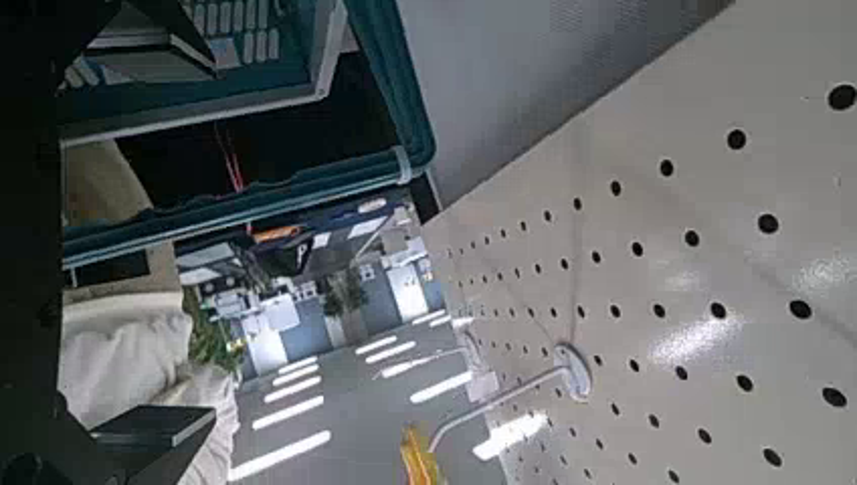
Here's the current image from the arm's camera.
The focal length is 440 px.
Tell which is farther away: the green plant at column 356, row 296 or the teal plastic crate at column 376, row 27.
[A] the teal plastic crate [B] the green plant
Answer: [B] the green plant
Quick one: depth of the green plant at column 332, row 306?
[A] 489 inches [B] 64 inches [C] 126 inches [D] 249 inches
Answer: [D] 249 inches
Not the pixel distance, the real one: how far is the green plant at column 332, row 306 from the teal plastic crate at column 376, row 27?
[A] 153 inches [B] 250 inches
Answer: [B] 250 inches
